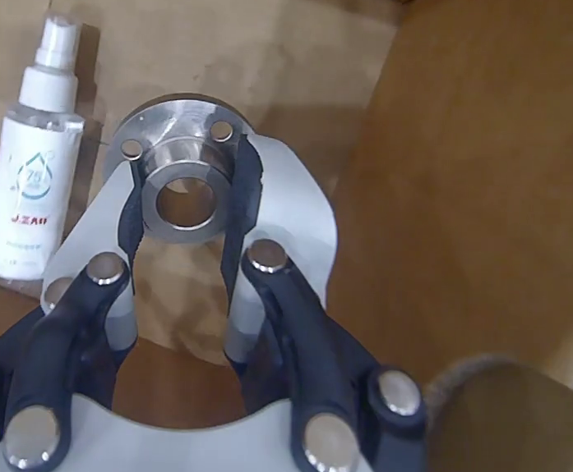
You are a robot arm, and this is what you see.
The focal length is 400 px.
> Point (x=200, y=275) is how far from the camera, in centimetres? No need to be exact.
23 centimetres
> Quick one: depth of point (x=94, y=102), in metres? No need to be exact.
0.18 metres
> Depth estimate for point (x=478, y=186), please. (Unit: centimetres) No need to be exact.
12 centimetres
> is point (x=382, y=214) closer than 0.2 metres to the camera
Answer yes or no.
Yes
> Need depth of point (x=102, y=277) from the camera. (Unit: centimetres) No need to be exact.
8 centimetres
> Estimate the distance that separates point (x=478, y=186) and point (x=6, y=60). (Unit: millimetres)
216 millimetres
